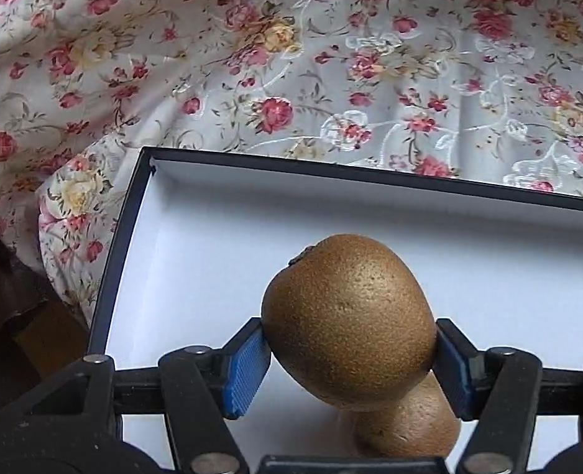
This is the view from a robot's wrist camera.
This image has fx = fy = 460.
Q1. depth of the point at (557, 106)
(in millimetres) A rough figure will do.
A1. Depth: 262 millimetres.

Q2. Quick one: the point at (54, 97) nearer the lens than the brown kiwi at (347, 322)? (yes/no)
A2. no

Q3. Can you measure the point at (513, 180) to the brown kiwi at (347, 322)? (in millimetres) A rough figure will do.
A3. About 175 millimetres, straight-line.

